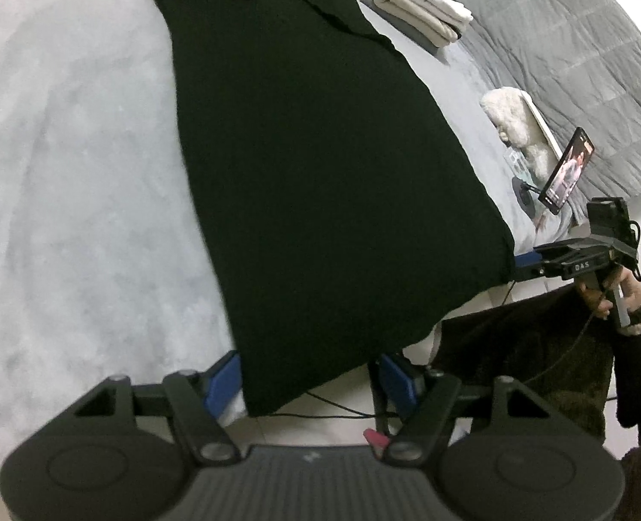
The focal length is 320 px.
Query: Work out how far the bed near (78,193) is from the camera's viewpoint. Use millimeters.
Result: 126 millimeters
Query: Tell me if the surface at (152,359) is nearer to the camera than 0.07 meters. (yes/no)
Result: No
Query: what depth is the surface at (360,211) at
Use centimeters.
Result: 22.2 centimeters
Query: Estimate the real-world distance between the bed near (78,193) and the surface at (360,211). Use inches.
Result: 7.0 inches
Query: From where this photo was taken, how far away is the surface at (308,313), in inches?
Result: 6.8 inches
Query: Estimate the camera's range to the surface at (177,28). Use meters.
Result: 0.197 meters
